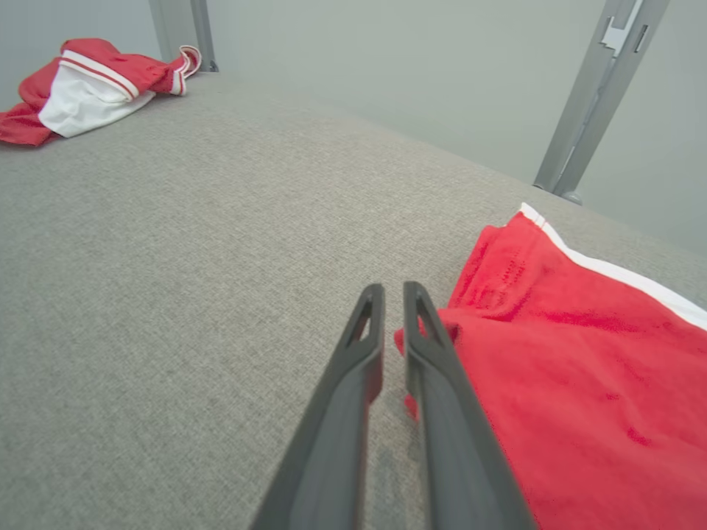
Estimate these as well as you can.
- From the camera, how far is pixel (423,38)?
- 62.6cm
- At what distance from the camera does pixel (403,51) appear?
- 66.0cm
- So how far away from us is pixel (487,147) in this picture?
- 64.5cm
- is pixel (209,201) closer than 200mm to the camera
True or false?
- false
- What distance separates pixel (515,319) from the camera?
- 16.2cm
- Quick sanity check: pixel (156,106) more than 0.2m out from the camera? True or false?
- true
